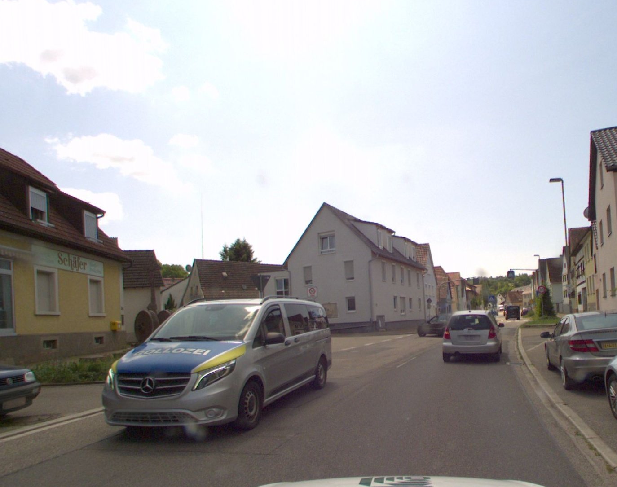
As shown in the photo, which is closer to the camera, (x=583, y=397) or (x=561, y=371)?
(x=583, y=397)

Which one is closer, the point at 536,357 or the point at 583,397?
the point at 583,397

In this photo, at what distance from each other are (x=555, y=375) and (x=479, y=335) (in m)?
3.27

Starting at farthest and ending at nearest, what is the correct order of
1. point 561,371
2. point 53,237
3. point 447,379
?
point 53,237, point 447,379, point 561,371

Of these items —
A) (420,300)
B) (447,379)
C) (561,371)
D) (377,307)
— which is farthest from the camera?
(420,300)

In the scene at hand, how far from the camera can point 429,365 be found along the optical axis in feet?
40.5

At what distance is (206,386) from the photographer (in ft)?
19.5

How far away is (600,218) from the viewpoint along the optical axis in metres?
22.0

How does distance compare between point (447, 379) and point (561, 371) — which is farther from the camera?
point (447, 379)

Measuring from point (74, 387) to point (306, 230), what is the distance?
99.3 ft

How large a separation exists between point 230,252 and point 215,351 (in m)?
73.2

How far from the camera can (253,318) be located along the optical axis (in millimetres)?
9484

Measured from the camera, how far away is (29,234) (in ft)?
59.1

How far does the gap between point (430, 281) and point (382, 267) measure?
1848cm

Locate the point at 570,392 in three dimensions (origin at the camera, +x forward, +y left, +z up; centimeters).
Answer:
(681, -468, -258)

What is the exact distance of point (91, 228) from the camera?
899 inches

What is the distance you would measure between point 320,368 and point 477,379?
11.9ft

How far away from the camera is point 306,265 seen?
1575 inches

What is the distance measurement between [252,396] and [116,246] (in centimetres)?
2120

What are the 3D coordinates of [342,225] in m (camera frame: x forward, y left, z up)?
(38.20, -3.22, 1.45)

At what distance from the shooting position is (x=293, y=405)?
7.22 meters

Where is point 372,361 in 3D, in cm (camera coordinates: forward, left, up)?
(1374, -213, -378)

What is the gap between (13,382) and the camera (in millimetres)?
7182
